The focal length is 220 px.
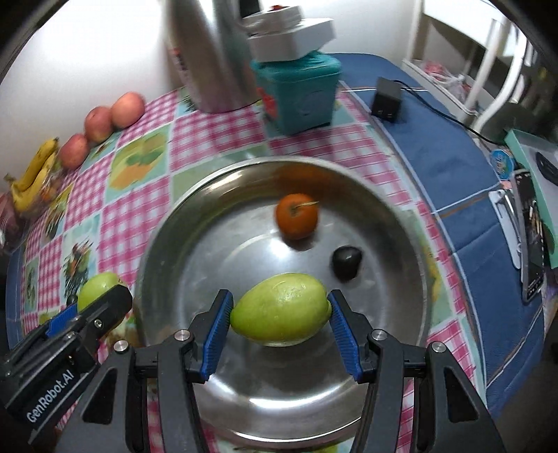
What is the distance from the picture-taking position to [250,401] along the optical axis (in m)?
0.135

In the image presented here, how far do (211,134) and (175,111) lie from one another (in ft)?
0.401

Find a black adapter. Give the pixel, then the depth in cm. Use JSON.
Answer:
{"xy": [385, 99], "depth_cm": 19.8}

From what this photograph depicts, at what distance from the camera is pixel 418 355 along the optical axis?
6.3cm

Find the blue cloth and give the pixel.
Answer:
[453, 146]

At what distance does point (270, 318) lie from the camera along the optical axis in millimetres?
94

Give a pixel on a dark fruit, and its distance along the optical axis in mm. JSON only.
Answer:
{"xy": [346, 261], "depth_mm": 153}

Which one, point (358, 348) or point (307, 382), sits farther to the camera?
point (307, 382)

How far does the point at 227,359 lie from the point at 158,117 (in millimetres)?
370

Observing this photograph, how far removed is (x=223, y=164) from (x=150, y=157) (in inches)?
4.73

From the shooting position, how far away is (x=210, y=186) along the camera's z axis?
0.176 meters

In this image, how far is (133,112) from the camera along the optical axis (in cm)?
26.7

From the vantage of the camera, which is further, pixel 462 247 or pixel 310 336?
pixel 462 247

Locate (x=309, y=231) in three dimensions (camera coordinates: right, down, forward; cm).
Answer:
(2.4, -0.7, 16.4)

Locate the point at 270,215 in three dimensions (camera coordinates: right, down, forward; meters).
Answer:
(-0.007, -0.022, 0.192)

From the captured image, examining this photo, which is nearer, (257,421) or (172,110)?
(257,421)

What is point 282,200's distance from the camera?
16.7cm

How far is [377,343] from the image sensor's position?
0.067 meters

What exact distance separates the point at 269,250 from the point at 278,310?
0.092 m

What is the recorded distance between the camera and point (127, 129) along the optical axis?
0.952ft
